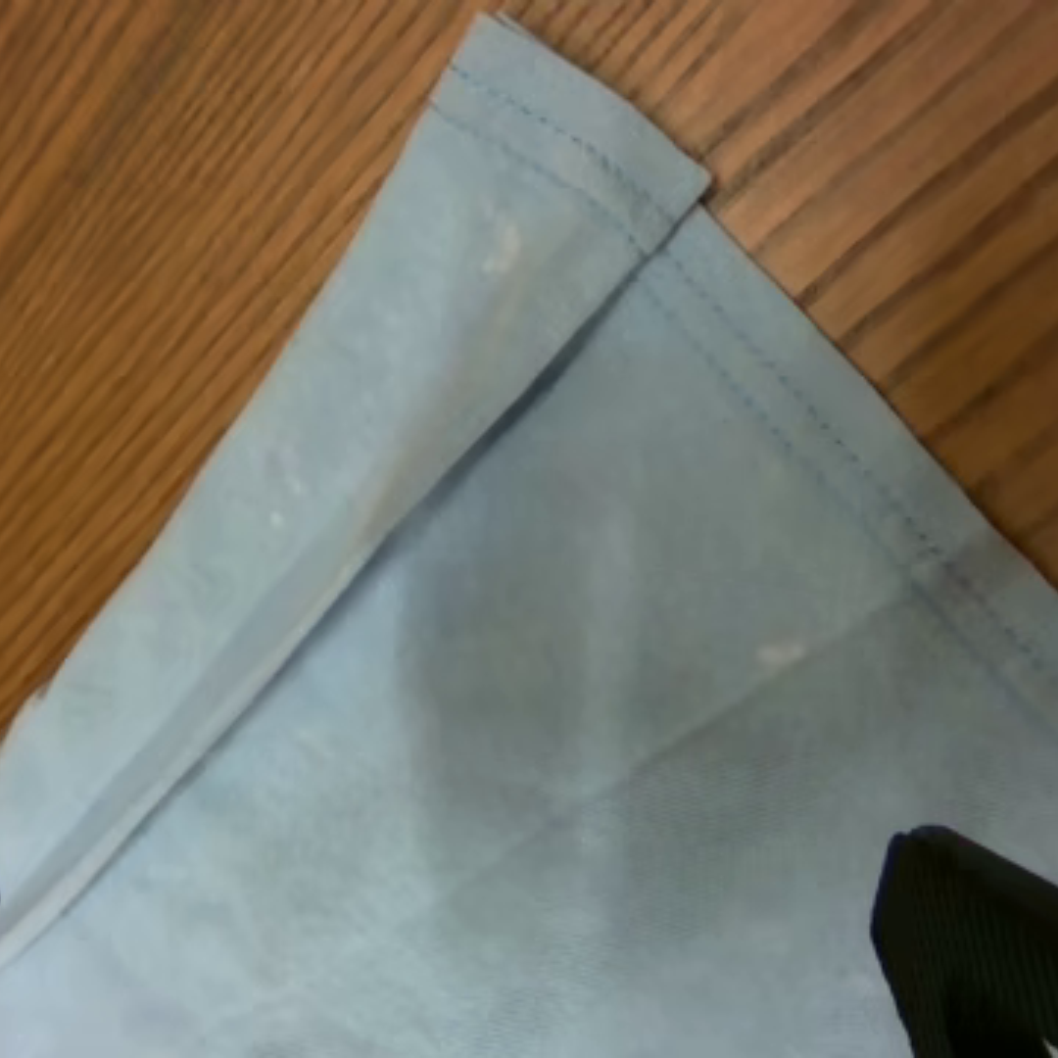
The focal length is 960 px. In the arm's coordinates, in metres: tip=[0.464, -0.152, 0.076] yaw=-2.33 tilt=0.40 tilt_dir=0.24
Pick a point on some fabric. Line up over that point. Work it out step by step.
Fabric: pixel (574, 633)
Where the gripper would land: (587, 633)
Error right in the picture ≈ -0.001 m
Error up in the picture ≈ 0.000 m
Picture right, in the arm's axes = (cos(yaw), sin(yaw)) = (cos(-2.33), sin(-2.33)) = (-0.688, -0.725)
Picture up, in the arm's axes = (-sin(yaw), cos(yaw)) = (0.725, -0.688)
Move = error right × picture right + error up × picture up = -0.001 × (-0.688, -0.725) + 0.000 × (0.725, -0.688) = (0.001, 0.001) m
Goal = tip + move = (0.464, -0.152) + (0.001, 0.001) = (0.465, -0.151) m
Distance to move = √(0.001² + 0.001²) = 0.001 m
Lined up before the move (within 0.02 m)? 0.001 < 0.02, so yes
